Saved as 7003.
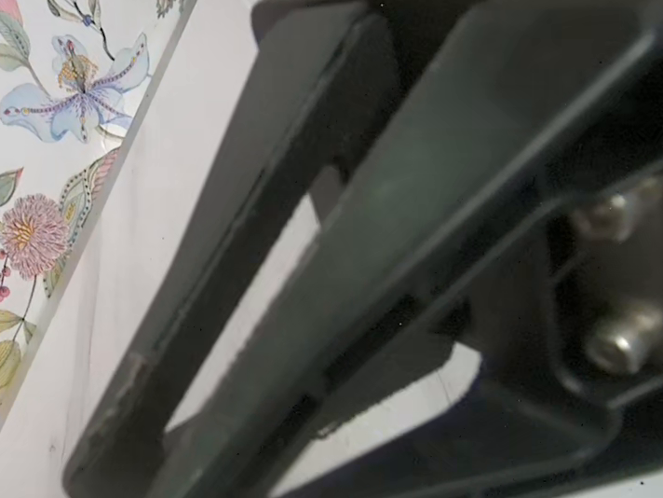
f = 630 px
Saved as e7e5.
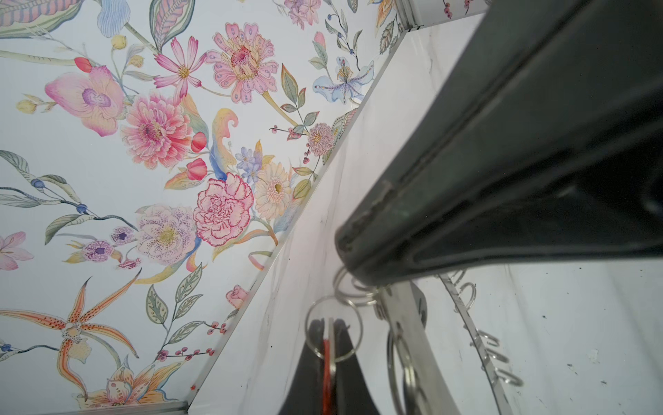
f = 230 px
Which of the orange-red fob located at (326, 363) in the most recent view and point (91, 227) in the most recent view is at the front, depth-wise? orange-red fob located at (326, 363) in the most recent view
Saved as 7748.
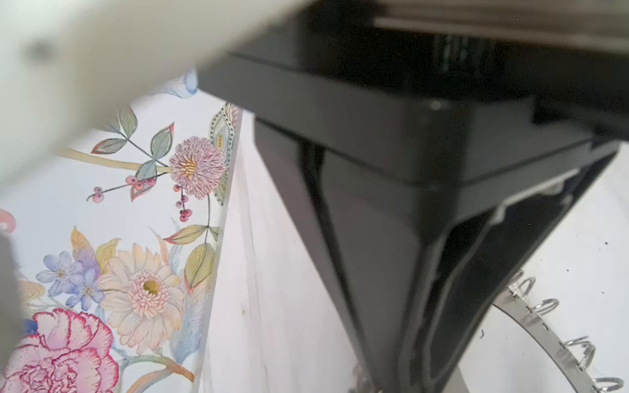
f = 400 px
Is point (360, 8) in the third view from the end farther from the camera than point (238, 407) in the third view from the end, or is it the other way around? point (360, 8) in the third view from the end
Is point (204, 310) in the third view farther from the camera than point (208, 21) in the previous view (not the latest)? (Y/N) Y
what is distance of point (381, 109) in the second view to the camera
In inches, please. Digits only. 24.5
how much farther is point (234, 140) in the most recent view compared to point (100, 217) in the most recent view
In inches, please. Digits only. 4.8
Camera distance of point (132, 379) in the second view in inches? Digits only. 19.5
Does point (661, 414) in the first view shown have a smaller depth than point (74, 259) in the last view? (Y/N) Y
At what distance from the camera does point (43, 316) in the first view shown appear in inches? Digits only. 25.5
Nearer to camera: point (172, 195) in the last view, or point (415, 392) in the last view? point (415, 392) in the last view
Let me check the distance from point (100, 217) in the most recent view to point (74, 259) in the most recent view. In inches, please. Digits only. 2.2
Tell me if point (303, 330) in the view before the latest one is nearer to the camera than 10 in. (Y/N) N
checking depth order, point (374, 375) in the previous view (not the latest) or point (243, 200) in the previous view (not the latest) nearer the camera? point (374, 375) in the previous view (not the latest)
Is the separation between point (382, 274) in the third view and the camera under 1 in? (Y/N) N
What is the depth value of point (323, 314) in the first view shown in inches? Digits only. 3.0
